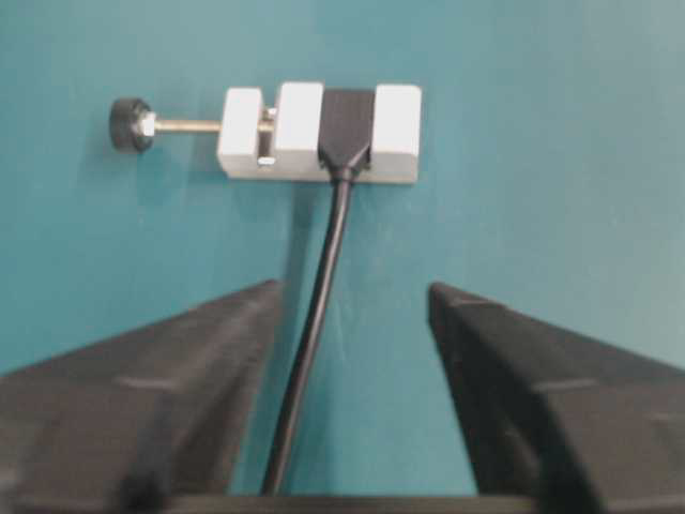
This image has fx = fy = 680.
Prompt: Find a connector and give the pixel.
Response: (321, 134)

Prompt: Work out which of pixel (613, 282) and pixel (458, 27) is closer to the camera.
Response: Pixel (613, 282), it seems.

